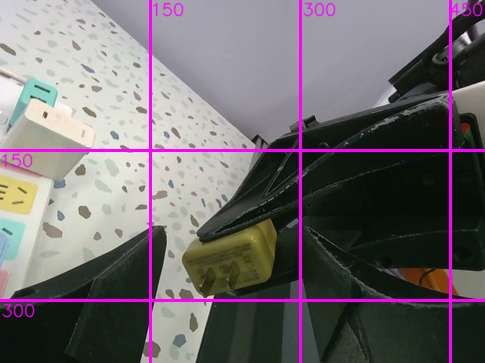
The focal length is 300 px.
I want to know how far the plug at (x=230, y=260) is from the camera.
Around 0.140 meters.
